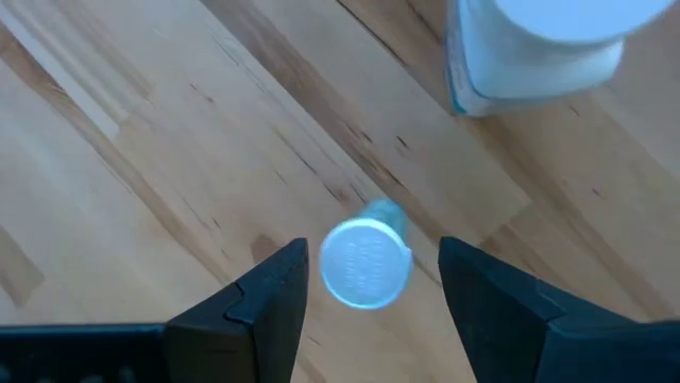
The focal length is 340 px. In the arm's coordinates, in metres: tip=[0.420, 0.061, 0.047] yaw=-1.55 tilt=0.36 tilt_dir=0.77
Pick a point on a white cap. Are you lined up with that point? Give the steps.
White cap: pixel (366, 264)
Going straight down, the gripper lands at: (379, 251)
Offset right in the picture ≈ -0.002 m
Offset up in the picture ≈ -0.001 m
Picture right, in the arm's axes = (cos(yaw), sin(yaw)) = (cos(-1.55), sin(-1.55)) = (0.021, -1.000)
Picture up, in the arm's axes = (-sin(yaw), cos(yaw)) = (1.000, 0.021)
Move = offset right * picture right + offset up * picture up = -0.002 * (0.021, -1.000) + (-0.001) * (1.000, 0.021) = (-0.001, 0.002) m
New position = tip + move = (0.420, 0.061) + (-0.001, 0.002) = (0.419, 0.063) m
Distance to move = sqrt((-0.001)^2 + 0.002^2) = 0.002 m
Lined up (within 0.02 m)? 0.002 < 0.02, so yes
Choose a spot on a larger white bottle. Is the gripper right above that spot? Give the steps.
Larger white bottle: pixel (531, 53)
Going straight down, the gripper lands at: (379, 251)
Offset right in the picture ≈ 0.036 m
Offset up in the picture ≈ 0.052 m
Picture right, in the arm's axes = (cos(yaw), sin(yaw)) = (cos(-1.55), sin(-1.55)) = (0.021, -1.000)
Picture up, in the arm's axes = (-sin(yaw), cos(yaw)) = (1.000, 0.021)
Move = offset right * picture right + offset up * picture up = 0.036 * (0.021, -1.000) + 0.052 * (1.000, 0.021) = (0.053, -0.035) m
New position = tip + move = (0.420, 0.061) + (0.053, -0.035) = (0.473, 0.026) m
Distance to move = sqrt(0.053^2 + (-0.035)^2) = 0.064 m
Lined up (within 0.02 m)? 0.064 >= 0.02, so no
